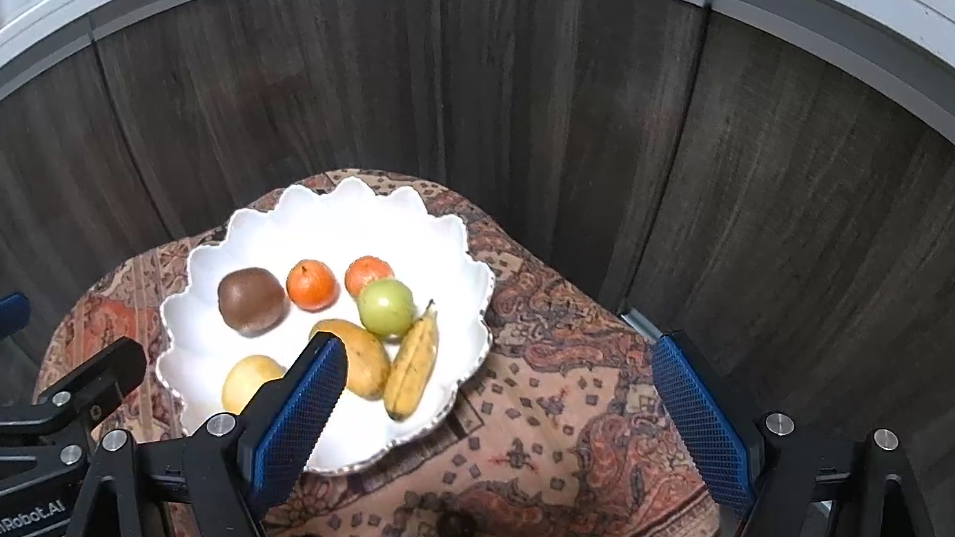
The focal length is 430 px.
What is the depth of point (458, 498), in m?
0.25
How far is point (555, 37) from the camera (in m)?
0.37
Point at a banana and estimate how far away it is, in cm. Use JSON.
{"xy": [414, 362], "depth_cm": 29.5}
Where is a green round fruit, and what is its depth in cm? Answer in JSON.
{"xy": [387, 309], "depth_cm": 31.2}
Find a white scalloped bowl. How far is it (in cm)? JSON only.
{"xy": [348, 222], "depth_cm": 40.3}
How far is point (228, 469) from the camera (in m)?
0.06
